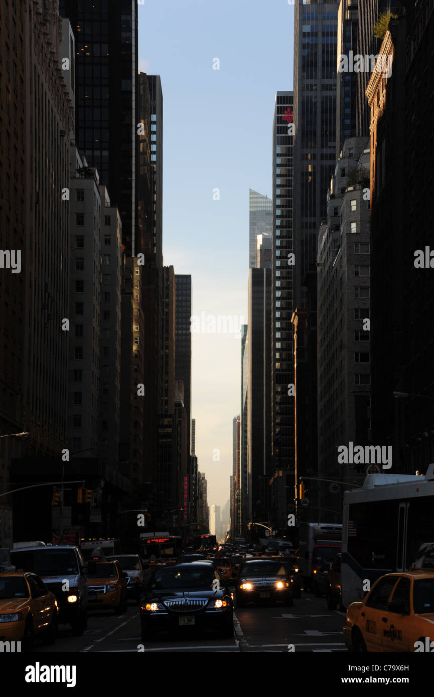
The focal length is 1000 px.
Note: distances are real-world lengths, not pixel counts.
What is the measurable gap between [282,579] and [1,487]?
41.6 meters

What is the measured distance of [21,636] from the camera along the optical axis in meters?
17.6

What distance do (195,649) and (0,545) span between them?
169 ft

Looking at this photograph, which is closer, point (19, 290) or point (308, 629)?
point (308, 629)

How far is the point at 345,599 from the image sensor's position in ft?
81.8

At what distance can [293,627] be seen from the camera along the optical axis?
77.0ft

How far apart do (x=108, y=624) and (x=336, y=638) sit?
9176mm

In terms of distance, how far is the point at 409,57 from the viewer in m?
76.2

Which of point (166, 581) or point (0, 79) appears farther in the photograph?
point (0, 79)

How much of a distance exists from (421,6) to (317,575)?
4466cm

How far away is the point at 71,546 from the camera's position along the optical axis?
88.9 ft

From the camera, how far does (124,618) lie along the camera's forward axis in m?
30.3

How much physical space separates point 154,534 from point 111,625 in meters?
51.0

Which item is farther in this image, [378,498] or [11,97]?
[11,97]

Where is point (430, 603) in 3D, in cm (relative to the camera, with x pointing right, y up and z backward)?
(263, -315, -1236)

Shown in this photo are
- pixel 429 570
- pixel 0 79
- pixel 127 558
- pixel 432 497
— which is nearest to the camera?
pixel 429 570

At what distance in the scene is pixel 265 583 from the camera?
3228 centimetres

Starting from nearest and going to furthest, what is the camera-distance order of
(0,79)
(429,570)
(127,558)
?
(429,570), (127,558), (0,79)

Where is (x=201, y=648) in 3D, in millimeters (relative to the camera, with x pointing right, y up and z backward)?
(-277, -5517, -18391)

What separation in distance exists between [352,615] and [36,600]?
24.4 ft

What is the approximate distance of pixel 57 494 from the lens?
69.4 meters

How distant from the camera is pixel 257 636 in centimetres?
2102

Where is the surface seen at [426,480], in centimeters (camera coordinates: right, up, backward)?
(438, -275, -2091)
